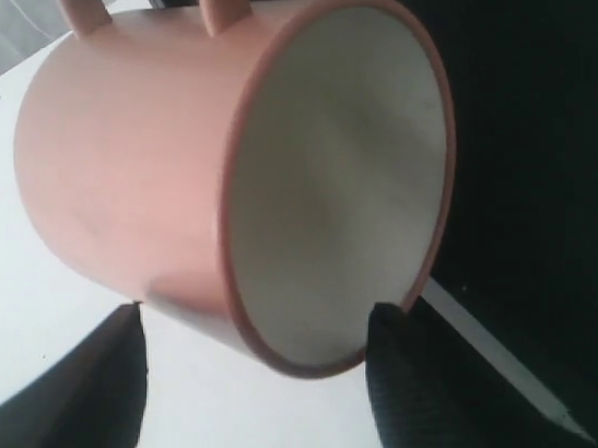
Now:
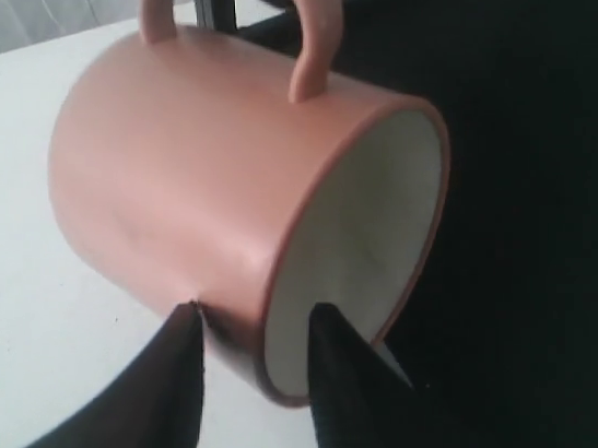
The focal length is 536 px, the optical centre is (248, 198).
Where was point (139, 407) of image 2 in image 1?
on the gripper
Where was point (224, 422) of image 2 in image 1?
hidden
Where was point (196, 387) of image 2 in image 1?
on the gripper
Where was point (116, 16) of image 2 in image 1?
hidden
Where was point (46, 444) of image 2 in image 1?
on the gripper
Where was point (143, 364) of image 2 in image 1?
on the gripper
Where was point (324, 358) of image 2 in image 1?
on the gripper
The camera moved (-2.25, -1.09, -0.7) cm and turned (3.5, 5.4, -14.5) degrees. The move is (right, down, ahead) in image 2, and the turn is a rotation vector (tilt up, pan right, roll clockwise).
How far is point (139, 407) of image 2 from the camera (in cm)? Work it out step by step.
Match in image 1: it moves with the camera, so can't triangulate
Depth ≈ 7.6 cm
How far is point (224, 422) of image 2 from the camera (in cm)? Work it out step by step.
Match in image 1: hidden, so can't triangulate
Depth ≈ 33.2 cm
